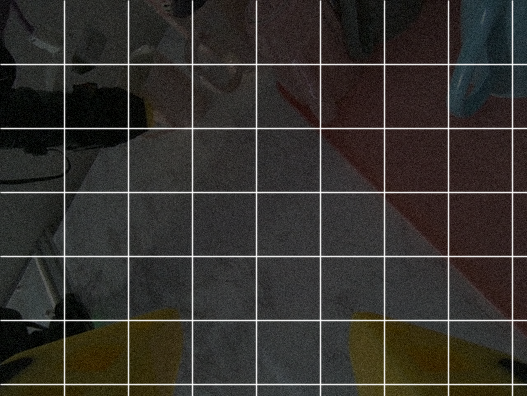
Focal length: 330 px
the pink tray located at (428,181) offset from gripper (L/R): Right by 13.4 centimeters.
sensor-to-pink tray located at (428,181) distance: 26.6 centimeters.
